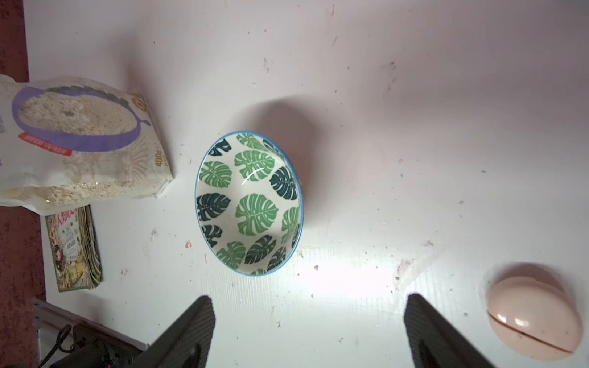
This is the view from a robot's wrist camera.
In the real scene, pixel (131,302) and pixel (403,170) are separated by 47.0 cm, point to point.
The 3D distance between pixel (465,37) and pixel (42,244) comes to 85.4 cm.
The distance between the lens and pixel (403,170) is 21.1 cm.
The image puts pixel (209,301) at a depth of 9.7 cm.
